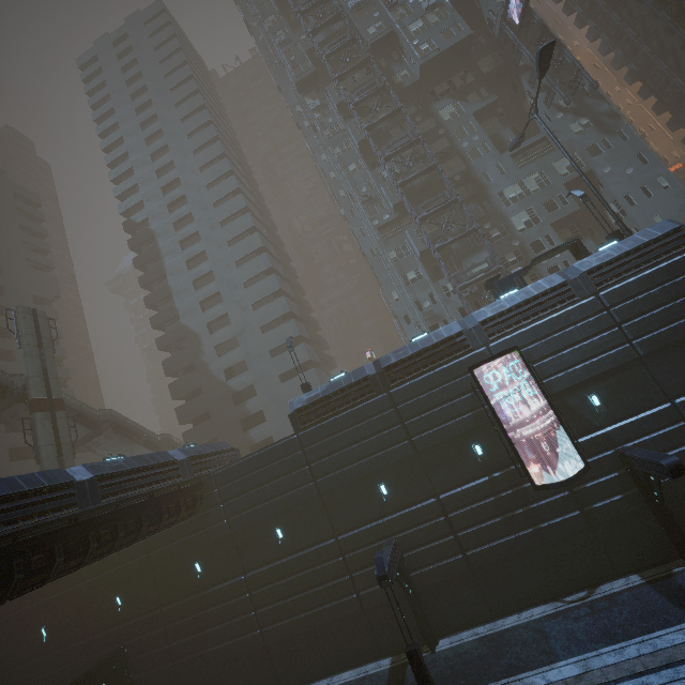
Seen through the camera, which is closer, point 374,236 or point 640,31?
point 374,236

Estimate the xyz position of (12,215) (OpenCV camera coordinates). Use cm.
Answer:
(-4634, -1780, 4806)

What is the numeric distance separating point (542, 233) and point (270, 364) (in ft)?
98.6

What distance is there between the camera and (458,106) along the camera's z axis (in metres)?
37.3

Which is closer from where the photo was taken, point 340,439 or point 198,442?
point 340,439

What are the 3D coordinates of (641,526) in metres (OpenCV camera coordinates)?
(13.75, 8.44, 15.74)

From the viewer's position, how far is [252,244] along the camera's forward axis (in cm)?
4050

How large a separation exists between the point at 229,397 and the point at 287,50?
43113 millimetres

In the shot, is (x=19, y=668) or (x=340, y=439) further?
(x=19, y=668)

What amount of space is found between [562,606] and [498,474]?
232 inches

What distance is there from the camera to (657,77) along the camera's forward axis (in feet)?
142

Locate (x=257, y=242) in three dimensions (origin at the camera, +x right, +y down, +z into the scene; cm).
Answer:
(-1002, -1179, 4034)

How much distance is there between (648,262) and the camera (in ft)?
58.6

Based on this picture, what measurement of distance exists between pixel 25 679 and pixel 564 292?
4064 centimetres

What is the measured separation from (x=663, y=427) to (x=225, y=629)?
25171 mm

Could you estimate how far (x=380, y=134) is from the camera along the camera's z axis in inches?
1500

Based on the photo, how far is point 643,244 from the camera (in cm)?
1786

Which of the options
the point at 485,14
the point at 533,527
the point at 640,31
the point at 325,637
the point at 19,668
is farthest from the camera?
the point at 640,31

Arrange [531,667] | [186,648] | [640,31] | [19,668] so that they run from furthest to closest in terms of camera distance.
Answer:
[640,31] > [19,668] > [186,648] > [531,667]

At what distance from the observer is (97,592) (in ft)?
72.1

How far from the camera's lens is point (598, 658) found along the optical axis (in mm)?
12172

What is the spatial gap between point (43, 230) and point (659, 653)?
7410 centimetres

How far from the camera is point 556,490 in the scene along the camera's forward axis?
16.6 meters
